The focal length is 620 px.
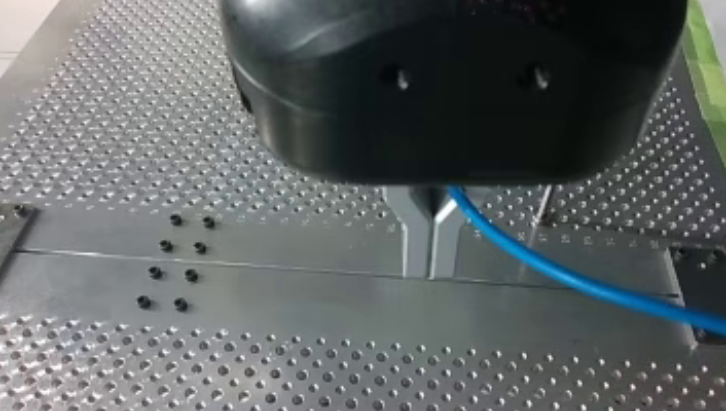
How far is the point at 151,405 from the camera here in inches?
18.06

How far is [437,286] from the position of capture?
1.738 ft

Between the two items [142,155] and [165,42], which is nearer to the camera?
[142,155]

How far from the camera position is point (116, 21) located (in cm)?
80.7

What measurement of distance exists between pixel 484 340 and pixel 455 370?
0.037 m

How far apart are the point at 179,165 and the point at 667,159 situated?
49.5cm

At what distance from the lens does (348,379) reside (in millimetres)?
471

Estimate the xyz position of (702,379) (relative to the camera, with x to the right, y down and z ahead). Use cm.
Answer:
(26.1, 13.4, 47.0)

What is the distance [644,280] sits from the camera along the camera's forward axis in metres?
0.533

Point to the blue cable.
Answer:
(601, 284)

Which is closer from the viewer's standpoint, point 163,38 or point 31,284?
point 31,284

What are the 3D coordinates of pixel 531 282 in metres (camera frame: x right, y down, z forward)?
(0.146, 0.067, 0.533)

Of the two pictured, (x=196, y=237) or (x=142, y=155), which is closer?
(x=196, y=237)

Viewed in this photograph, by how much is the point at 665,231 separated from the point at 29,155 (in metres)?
0.620

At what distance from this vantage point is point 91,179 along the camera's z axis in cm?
61.8

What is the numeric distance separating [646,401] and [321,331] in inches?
10.03

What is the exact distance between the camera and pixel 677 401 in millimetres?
459

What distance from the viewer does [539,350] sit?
0.488 metres
